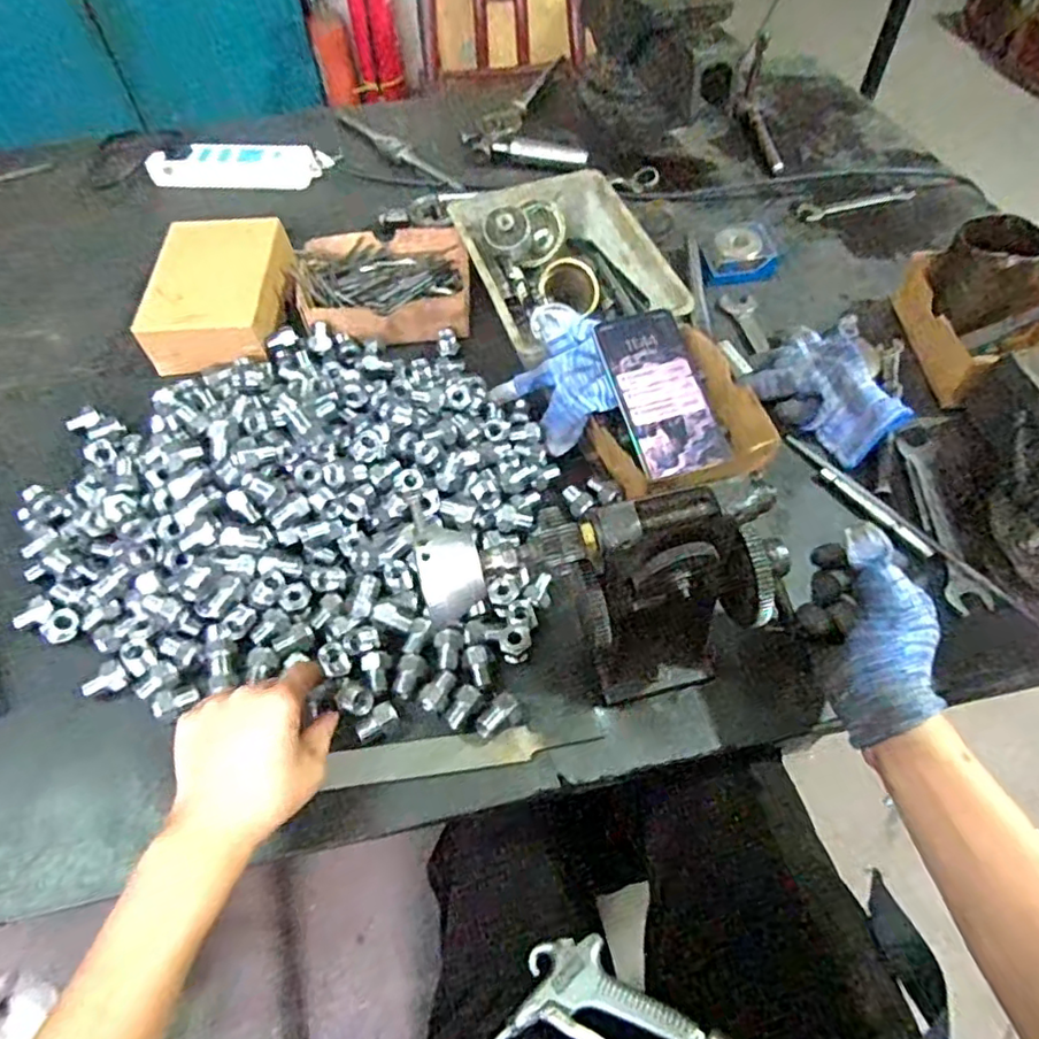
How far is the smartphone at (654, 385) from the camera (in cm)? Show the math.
Edge pixels: (629, 316), (693, 473)
Real size across the line of sight ~ 14.5 cm
Apparent size = sqrt((693 - 629)**2 + (473 - 316)**2) = 170 px
Focal length ~ 680 px
Distance from the camera = focal length * real size / apparent size = 680 * 14.5 / 170 = 58.0 cm
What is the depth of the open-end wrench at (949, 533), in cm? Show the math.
Edge pixels: (903, 432), (969, 612)
Real size across the line of sight ~ 15.8 cm
Apparent size = sqrt((969 - 903)**2 + (612 - 432)**2) = 192 px
Distance from the camera = focal length * real size / apparent size = 680 * 15.8 / 192 = 56.0 cm
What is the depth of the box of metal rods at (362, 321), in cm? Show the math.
Edge pixels: (295, 294), (470, 284)
Real size across the line of sight ~ 18.3 cm
Apparent size = sqrt((470 - 295)**2 + (294 - 284)**2) = 175 px
Distance from the camera = focal length * real size / apparent size = 680 * 18.3 / 175 = 71.1 cm
